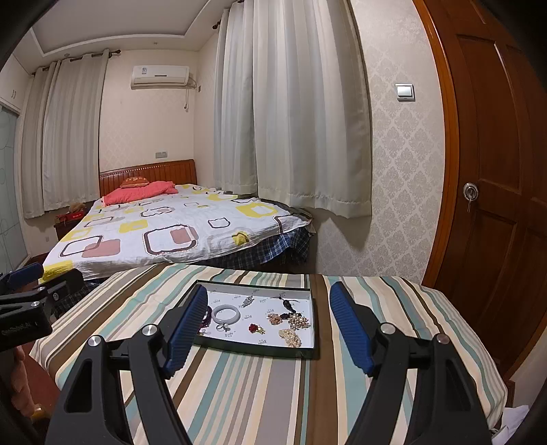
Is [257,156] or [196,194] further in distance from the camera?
[196,194]

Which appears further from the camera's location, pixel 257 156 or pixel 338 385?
pixel 257 156

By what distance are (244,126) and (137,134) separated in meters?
1.82

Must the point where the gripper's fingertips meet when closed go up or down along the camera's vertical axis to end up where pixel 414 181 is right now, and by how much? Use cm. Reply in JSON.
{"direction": "up", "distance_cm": 26.1}

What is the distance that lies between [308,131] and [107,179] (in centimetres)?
250.8

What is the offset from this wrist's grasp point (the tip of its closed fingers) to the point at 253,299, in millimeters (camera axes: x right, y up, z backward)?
(-38, -140, -421)

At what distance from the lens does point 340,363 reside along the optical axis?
1.105ft

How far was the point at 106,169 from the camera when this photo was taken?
2.04 m

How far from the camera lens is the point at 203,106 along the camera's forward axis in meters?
2.30

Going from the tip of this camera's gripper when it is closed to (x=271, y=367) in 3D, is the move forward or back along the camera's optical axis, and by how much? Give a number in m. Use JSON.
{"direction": "forward", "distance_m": 0.212}

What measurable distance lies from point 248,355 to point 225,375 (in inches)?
2.60

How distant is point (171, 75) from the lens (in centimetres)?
201.2

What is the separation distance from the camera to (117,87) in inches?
68.28

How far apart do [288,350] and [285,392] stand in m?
0.08

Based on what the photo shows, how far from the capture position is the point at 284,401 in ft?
0.88

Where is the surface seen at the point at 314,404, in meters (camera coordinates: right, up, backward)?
(0.078, -0.281, -0.257)

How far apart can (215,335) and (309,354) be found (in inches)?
8.23

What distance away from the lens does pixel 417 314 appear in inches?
17.05

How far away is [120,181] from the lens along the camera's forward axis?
7.091 feet

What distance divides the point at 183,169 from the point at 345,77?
2495 millimetres

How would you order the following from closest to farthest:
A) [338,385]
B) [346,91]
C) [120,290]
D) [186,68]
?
[338,385]
[120,290]
[346,91]
[186,68]

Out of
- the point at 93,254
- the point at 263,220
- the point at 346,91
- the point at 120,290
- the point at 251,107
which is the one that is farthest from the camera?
the point at 251,107

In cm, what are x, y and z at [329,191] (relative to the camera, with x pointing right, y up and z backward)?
(31.8, 22.0, -102.3)

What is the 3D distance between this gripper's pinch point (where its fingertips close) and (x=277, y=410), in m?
0.28

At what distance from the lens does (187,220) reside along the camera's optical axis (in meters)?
1.10

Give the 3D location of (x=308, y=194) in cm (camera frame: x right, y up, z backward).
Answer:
(22.6, 22.1, -113.3)

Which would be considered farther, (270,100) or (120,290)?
(270,100)
